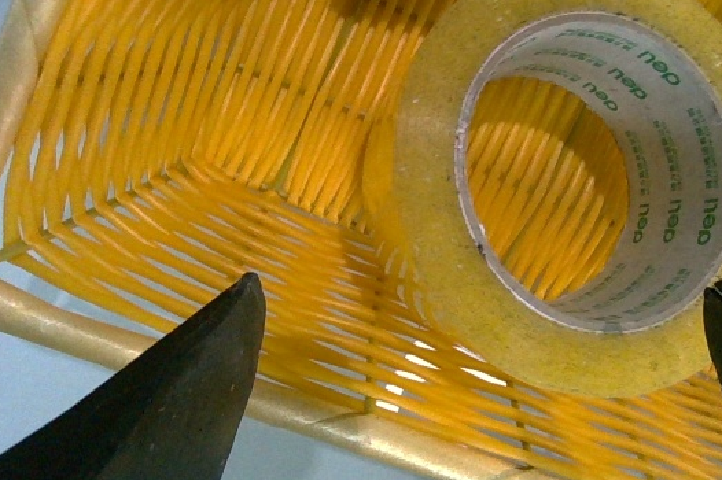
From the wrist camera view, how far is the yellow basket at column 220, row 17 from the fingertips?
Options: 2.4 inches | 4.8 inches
4.8 inches
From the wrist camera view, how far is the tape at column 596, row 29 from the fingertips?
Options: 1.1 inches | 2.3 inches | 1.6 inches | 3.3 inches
3.3 inches
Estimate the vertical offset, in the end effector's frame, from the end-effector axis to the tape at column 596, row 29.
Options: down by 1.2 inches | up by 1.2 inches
up by 1.2 inches
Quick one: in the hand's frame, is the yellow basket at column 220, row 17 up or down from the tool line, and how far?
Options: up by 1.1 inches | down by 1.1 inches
up by 1.1 inches
